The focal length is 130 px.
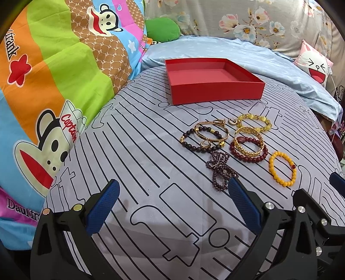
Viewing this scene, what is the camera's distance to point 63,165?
7.69 inches

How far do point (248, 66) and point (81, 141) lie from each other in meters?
0.61

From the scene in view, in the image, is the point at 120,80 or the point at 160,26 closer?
the point at 120,80

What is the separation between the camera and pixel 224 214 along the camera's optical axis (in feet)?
0.44

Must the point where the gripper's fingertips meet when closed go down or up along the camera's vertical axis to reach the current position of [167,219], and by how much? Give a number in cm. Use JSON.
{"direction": "down", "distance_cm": 6.0}

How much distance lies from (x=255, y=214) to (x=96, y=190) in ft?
0.65

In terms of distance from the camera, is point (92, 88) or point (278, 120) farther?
point (92, 88)

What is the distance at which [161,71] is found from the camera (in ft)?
1.49

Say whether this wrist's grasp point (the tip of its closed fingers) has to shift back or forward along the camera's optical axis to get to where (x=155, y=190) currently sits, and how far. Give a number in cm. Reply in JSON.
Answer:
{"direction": "forward", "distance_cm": 3.5}

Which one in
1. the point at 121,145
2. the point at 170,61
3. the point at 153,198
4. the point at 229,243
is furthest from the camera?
the point at 170,61

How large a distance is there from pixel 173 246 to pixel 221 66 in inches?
21.19

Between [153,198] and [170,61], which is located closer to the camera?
[153,198]

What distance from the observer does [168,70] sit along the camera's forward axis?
17.29 inches

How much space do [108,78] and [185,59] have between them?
274 millimetres

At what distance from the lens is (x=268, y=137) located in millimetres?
206

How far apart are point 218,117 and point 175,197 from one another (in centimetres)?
17.1

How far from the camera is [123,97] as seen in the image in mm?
331

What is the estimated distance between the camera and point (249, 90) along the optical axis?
0.853ft

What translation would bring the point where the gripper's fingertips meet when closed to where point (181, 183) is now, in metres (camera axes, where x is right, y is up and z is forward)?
(0.012, -0.023, 0.038)

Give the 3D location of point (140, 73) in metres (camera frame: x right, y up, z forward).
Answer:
(-0.123, 0.259, 0.463)

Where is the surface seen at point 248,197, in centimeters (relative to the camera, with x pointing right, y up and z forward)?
(5.3, -4.0, 7.5)

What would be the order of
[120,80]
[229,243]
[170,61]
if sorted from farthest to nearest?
[170,61]
[120,80]
[229,243]

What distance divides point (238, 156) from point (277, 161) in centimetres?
7.6

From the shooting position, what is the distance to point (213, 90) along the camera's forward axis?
26.3cm

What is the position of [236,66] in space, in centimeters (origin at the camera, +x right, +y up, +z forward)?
(21.5, 24.8, 35.8)

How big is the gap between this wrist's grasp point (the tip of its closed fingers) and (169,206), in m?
0.05

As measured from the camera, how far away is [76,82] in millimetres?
255
